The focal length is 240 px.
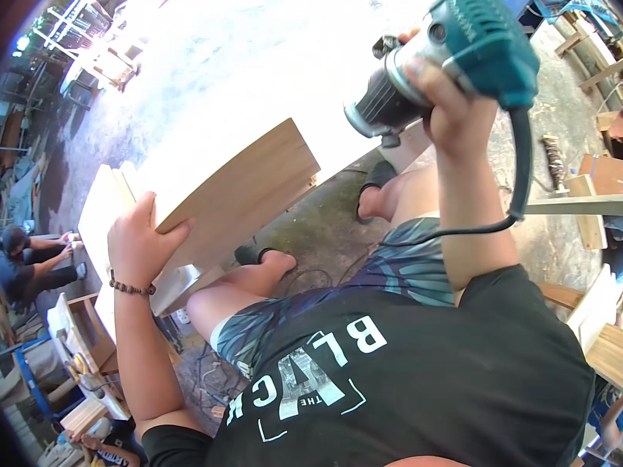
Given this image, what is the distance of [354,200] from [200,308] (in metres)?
0.726

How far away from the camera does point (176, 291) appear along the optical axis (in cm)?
58.3

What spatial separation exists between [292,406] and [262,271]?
624 mm

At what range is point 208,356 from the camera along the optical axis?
115.8 centimetres

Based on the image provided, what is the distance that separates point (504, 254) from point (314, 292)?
389 millimetres

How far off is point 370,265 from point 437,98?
399 millimetres

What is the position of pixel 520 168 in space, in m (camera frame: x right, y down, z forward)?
(0.132, -0.043, 0.106)

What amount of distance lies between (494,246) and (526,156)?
0.168m

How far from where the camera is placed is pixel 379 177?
2.952ft

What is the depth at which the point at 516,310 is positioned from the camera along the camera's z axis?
16.1cm

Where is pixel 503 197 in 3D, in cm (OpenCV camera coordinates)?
(93.0, -18.5, 88.7)

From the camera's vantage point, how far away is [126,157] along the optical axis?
123.2 cm

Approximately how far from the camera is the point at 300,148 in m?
0.327

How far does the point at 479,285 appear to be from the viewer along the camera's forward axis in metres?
0.235

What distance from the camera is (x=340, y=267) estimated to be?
40.30 inches

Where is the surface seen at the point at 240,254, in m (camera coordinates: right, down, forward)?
(-0.310, 0.089, 1.018)

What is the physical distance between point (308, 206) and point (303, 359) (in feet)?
2.693

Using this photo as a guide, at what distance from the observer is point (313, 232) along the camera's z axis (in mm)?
1043
